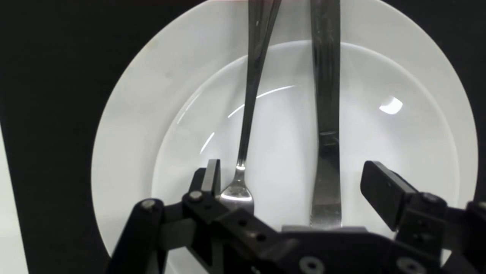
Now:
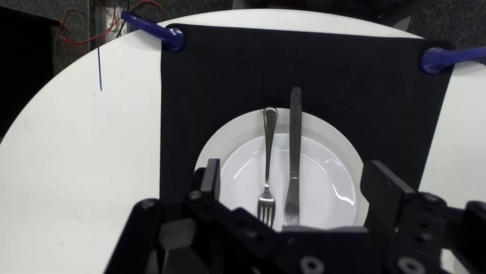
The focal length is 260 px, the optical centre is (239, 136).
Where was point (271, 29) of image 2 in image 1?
out of view
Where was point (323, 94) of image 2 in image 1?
out of view
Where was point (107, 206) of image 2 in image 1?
out of view
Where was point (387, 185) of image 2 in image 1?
on the gripper
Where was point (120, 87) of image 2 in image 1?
out of view
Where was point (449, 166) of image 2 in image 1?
out of view
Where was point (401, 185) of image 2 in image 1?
on the gripper
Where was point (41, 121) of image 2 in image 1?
out of view
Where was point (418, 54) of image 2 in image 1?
out of view
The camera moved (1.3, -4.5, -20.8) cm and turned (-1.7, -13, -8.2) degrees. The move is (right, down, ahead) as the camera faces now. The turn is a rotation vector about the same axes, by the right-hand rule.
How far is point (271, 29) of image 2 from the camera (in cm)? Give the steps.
Same point in image 1: out of view, so can't triangulate
Estimated depth ~ 34.0 cm
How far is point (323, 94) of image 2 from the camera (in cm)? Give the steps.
Same point in image 1: out of view, so can't triangulate
Estimated depth ~ 34.2 cm
